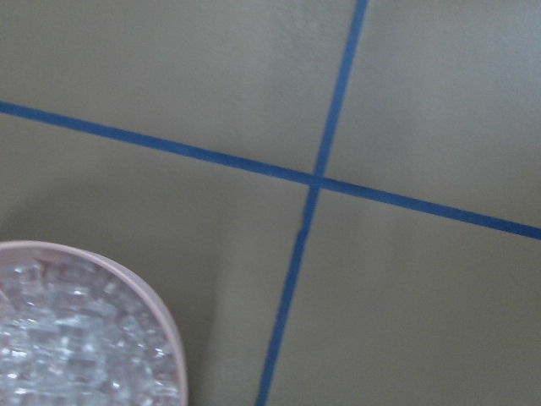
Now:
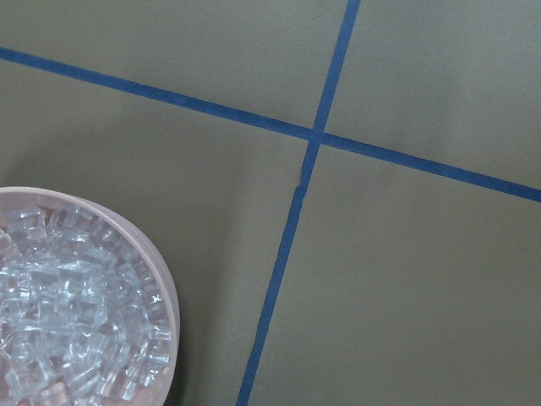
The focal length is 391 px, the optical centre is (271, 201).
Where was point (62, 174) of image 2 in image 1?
[58, 225]
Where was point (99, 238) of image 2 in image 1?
[100, 291]
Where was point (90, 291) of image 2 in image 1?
[89, 347]
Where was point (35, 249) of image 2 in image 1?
[30, 305]
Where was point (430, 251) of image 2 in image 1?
[433, 292]
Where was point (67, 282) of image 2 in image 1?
[65, 338]
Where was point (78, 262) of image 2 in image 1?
[76, 317]
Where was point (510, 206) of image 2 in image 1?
[505, 245]
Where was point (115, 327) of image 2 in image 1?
[115, 385]
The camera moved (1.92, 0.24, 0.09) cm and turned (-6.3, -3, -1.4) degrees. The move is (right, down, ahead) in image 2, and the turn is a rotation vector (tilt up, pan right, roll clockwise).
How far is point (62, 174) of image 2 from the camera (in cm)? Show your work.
Same point in image 1: (58, 225)
Lens distortion: small
Corrected for the turn = (58, 225) rotated by (6.3, 3, 1.4) degrees = (84, 177)
Disparity in x = 84 - 62 = 22 px
Pixels from centre = 84 - 271 = -187 px
Depth = (focal length × move right - pixels from centre × move ahead) / disparity = (391 × 1.92 - (-187) × 0.09) / 22 = (750.72 - (-16.83)) / 22 = 767.55 / 22 = 34.9 cm
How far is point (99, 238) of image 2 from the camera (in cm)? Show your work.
Same point in image 1: (100, 291)
Lens distortion: small
Corrected for the turn = (100, 291) rotated by (6.3, 3, 1.4) degrees = (125, 242)
Disparity in x = 125 - 99 = 26 px
Pixels from centre = 125 - 271 = -146 px
Depth = (focal length × move right - pixels from centre × move ahead) / disparity = (391 × 1.92 - (-146) × 0.09) / 26 = (750.72 - (-13.14)) / 26 = 763.86 / 26 = 29.4 cm
